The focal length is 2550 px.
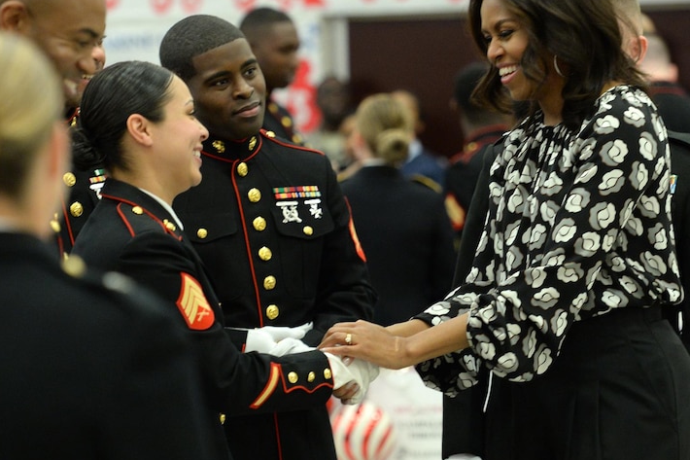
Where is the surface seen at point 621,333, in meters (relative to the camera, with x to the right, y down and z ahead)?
(0.52, 0.19, 4.77)

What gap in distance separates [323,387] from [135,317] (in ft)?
8.04

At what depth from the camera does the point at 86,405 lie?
2649 millimetres

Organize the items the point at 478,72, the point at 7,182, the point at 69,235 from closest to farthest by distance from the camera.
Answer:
the point at 7,182, the point at 69,235, the point at 478,72

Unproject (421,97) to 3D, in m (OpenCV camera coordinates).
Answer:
(0.54, -0.93, 17.89)

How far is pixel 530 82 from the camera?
4928mm

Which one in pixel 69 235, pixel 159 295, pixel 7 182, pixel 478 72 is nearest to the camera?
pixel 7 182

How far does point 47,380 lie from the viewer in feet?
8.62

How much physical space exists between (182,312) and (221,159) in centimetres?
133

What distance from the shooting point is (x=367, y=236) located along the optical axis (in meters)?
9.90

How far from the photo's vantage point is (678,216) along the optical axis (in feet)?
18.0

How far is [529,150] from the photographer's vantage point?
5081 millimetres

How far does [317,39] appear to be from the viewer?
54.7 ft

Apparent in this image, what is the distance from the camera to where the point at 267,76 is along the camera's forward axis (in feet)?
32.1

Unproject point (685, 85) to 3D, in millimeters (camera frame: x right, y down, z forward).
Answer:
(2336, -993, 17503)

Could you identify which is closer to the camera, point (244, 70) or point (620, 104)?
point (620, 104)

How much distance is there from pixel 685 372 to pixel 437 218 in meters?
5.16

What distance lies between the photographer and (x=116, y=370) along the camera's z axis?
2.68 metres

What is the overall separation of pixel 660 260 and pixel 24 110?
2.37 meters

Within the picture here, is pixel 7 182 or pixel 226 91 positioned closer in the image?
pixel 7 182

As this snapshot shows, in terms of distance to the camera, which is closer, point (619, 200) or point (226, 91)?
point (619, 200)

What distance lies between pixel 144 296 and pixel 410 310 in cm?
706

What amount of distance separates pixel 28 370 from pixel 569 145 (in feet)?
7.63
